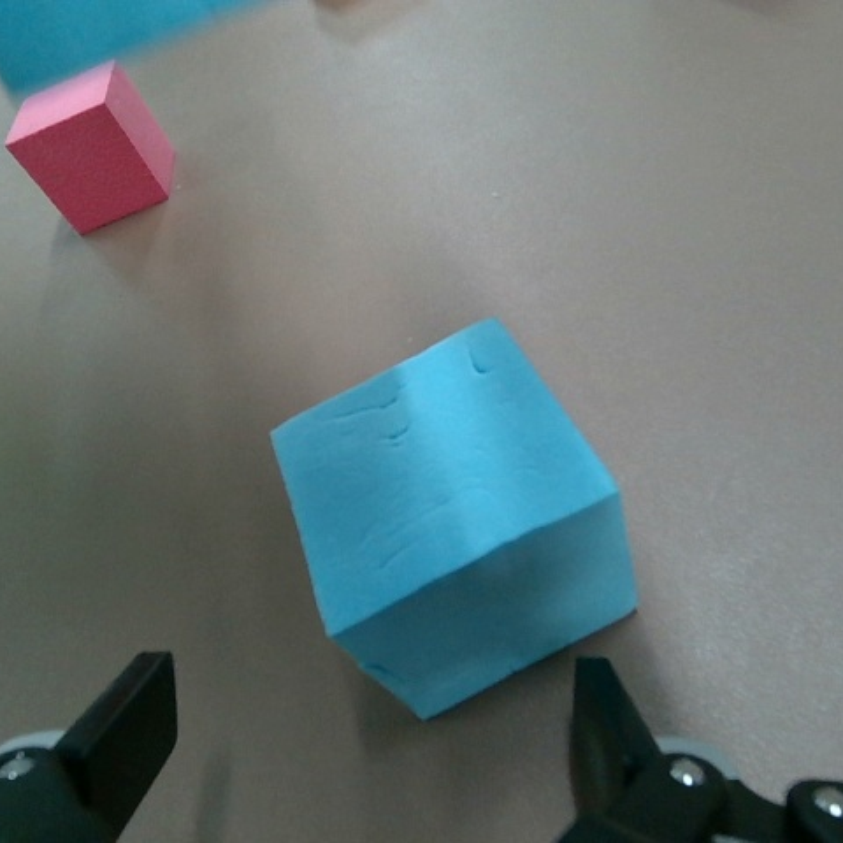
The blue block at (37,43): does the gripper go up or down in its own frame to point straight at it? up
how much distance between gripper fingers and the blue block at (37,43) 8.4 in
